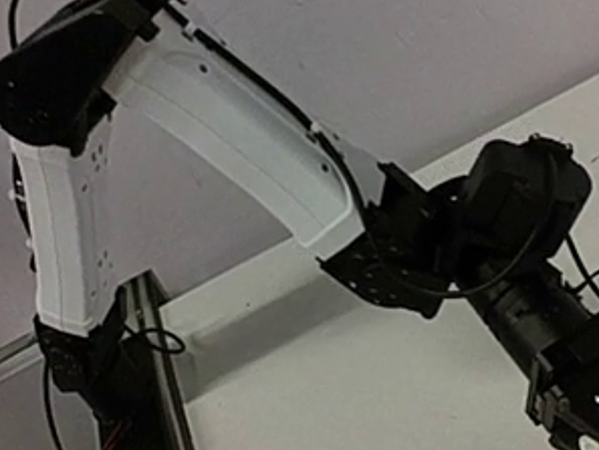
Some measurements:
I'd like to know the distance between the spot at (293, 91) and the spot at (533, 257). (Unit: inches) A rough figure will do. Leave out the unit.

17

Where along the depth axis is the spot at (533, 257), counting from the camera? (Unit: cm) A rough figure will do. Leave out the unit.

41

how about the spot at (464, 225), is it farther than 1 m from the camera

No

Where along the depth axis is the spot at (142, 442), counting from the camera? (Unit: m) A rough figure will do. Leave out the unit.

0.62

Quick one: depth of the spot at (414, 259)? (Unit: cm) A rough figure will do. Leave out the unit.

43

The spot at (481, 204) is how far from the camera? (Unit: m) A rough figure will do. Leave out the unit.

0.40

